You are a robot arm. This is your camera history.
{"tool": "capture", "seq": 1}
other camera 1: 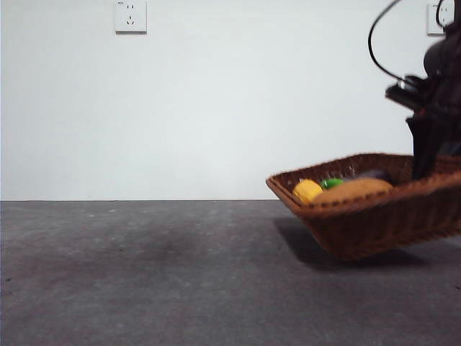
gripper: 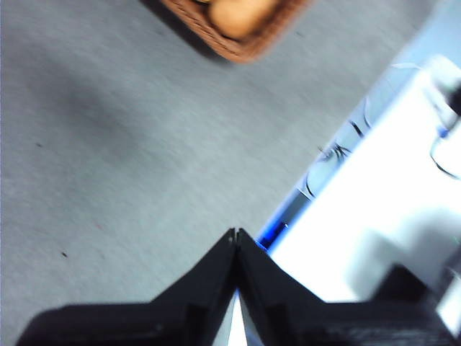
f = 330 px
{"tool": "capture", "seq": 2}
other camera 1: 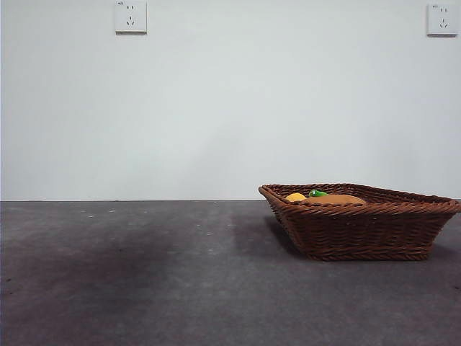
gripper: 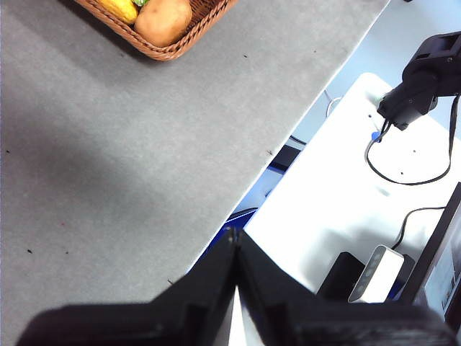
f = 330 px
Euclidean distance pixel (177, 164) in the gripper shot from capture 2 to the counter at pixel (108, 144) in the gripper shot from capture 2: 3.6 inches
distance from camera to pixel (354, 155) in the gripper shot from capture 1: 16.9 inches
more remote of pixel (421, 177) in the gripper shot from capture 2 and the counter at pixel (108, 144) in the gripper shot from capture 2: Pixel (421, 177) in the gripper shot from capture 2
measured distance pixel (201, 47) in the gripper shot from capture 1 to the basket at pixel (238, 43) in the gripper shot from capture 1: 2.6 inches
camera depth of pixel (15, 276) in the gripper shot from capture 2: 13.9 inches
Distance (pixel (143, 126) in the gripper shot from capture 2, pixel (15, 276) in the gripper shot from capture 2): 8.9 inches
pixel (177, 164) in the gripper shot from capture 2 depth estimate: 17.1 inches
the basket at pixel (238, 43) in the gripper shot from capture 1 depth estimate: 14.6 inches
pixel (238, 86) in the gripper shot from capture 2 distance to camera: 19.5 inches
